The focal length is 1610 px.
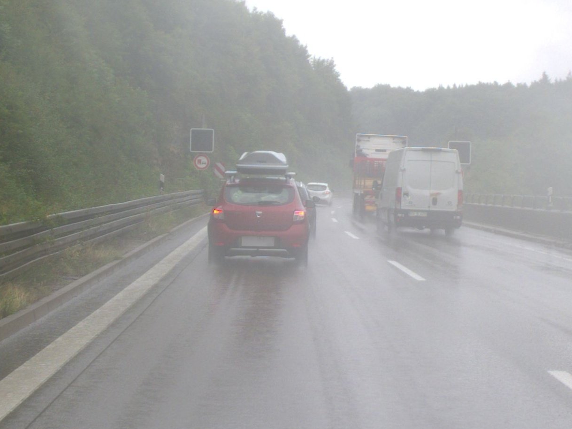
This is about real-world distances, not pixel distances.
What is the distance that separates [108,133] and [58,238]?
21.8 m

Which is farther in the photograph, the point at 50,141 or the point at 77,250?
the point at 50,141

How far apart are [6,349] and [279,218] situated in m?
12.6

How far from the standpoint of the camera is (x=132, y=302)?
18.8m

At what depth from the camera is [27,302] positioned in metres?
16.1

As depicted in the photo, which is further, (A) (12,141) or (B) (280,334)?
(A) (12,141)

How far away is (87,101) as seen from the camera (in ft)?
129

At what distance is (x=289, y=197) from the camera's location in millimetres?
26447

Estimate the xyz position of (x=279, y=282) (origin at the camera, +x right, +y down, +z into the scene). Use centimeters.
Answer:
(-10, 110, 2632)

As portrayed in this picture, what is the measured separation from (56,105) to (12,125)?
16.8 ft

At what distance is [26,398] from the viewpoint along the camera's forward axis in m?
11.0

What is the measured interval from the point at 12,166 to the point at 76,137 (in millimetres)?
6589

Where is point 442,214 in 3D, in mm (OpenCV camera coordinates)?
(4396, 0, 45155)

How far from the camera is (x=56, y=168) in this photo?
34229 mm

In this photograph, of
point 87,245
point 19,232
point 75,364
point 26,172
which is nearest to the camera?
point 75,364

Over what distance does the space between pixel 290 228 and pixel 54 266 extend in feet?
20.0

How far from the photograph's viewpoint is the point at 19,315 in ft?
52.3

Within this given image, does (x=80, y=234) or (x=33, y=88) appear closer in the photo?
(x=80, y=234)

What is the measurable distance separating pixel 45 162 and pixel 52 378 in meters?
22.2

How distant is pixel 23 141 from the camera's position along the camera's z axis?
31692 millimetres

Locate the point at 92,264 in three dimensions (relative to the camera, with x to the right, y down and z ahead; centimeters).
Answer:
(-255, 66, 2124)

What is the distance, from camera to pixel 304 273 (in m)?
26.3

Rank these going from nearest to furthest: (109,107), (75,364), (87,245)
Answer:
(75,364) → (87,245) → (109,107)
